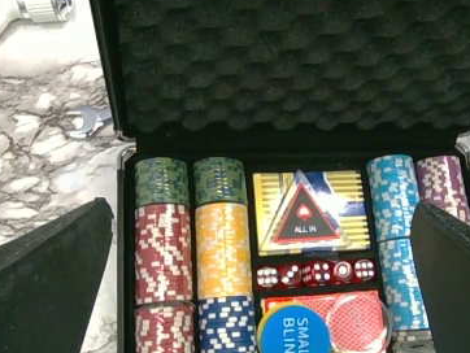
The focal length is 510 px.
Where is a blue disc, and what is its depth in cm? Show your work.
Position in the image: (296, 335)
Edges: (260, 342), (330, 342)
Span in the image = 330 - 260 = 70 px
Actual span ≈ 5.0 cm
Distance = focal length · actual span / span in the image = 510 · 5.0 / 70 = 36.4 cm
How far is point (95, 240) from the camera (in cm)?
13.9
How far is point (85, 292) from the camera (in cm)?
13.2
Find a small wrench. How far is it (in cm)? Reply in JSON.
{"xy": [94, 117], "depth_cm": 42.0}
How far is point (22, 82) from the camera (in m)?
0.418
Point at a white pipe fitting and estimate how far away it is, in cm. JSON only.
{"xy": [39, 3], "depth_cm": 41.2}
